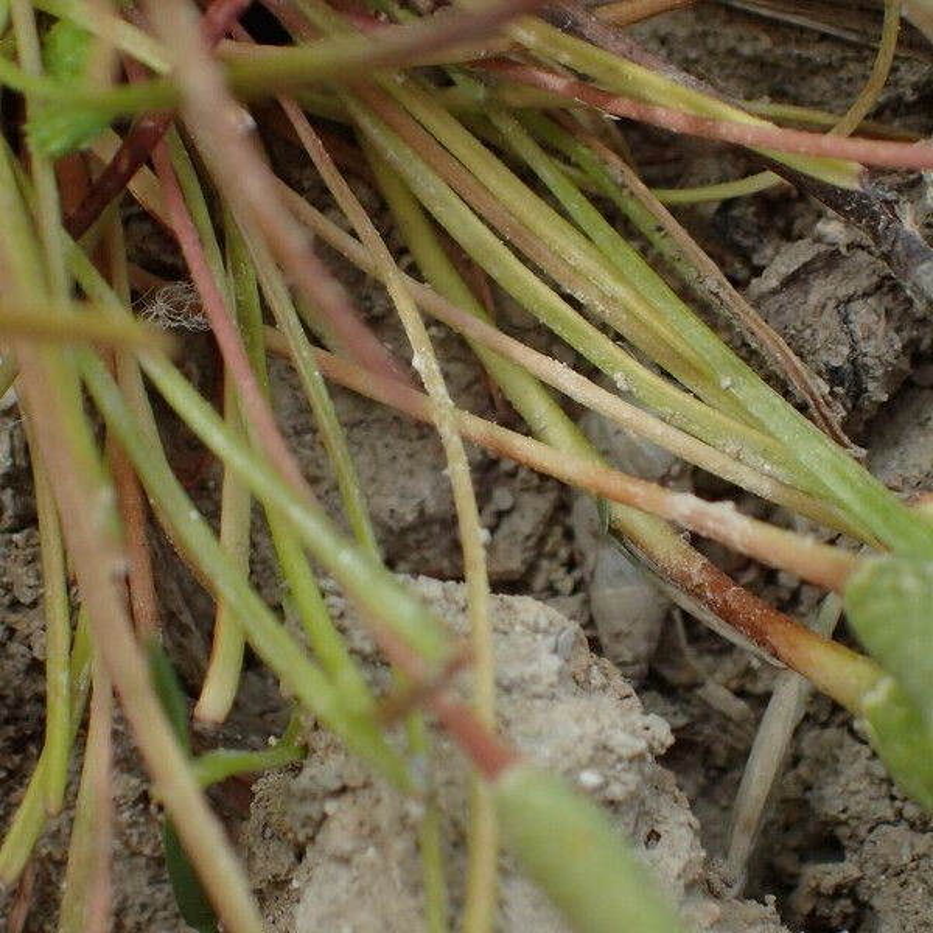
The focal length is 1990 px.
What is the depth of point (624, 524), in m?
0.09
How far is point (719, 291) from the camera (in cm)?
9.3
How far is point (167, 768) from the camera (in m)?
0.07
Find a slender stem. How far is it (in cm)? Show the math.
Pixel: (619, 484)
Edges: (279, 344), (848, 573)
Span in pixels = sqrt((848 - 279)^2 + (573 - 344)^2) = 613 px
Real span: about 2.4 cm
Depth = focal length * real span / span in pixels = 1990 * 2.4 / 613 = 7.8 cm
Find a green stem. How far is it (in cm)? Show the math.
Pixel: (280, 526)
Edges: (229, 218), (359, 708)
Span in pixels = sqrt((359 - 229)^2 + (708 - 218)^2) = 507 px
Real span: about 2.0 cm
Depth = focal length * real span / span in pixels = 1990 * 2.0 / 507 = 7.9 cm
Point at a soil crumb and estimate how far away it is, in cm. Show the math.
Pixel: (551, 719)
Edges: (243, 840), (667, 747)
Span in pixels = sqrt((667 - 243)^2 + (840 - 747)^2) = 434 px
Real span: about 1.7 cm
Depth = focal length * real span / span in pixels = 1990 * 1.7 / 434 = 7.8 cm
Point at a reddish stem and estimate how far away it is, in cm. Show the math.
Pixel: (224, 325)
Edges: (153, 151), (308, 496)
Span in pixels = sqrt((308 - 153)^2 + (496 - 151)^2) = 378 px
Real span: about 1.5 cm
Depth = focal length * real span / span in pixels = 1990 * 1.5 / 378 = 7.9 cm
